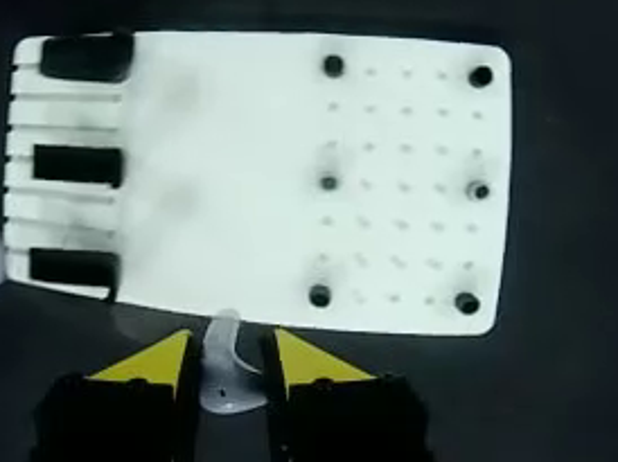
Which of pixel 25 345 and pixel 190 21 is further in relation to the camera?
pixel 25 345

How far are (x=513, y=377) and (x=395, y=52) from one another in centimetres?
20.2

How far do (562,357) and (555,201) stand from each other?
9.7 cm

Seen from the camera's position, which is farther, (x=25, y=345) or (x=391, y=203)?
(x=25, y=345)

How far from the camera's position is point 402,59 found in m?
0.238

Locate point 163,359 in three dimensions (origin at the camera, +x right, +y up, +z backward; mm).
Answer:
(-30, -28, -94)

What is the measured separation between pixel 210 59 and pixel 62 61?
83 millimetres

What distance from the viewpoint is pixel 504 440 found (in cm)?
26.9

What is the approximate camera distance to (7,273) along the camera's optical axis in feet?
0.863

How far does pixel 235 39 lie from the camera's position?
24.0 cm

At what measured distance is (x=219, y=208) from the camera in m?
0.251

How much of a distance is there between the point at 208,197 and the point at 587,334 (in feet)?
0.804

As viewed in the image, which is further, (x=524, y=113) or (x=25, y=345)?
(x=25, y=345)

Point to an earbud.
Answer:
(224, 370)

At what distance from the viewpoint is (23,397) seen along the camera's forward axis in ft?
0.921

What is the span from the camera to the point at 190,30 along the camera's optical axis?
24.7 centimetres

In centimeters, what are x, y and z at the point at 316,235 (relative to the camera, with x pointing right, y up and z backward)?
(0.4, -0.2, -25.1)

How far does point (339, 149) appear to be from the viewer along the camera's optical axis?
0.245 meters
